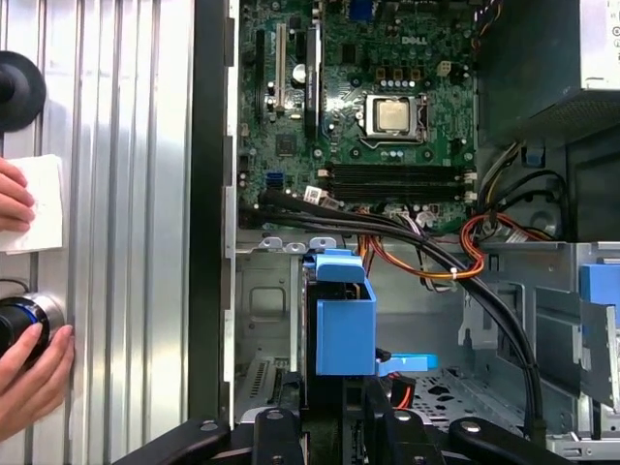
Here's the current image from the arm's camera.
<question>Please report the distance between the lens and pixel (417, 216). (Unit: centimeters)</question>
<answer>38.0 cm</answer>
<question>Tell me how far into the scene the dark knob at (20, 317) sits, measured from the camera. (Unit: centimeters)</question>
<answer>36.2 cm</answer>
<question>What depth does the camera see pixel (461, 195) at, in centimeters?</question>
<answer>38.6 cm</answer>
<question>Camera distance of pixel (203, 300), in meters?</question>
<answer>0.228 m</answer>
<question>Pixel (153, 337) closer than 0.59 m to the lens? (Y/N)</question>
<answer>Y</answer>
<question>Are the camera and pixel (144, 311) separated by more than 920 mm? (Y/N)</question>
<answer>N</answer>
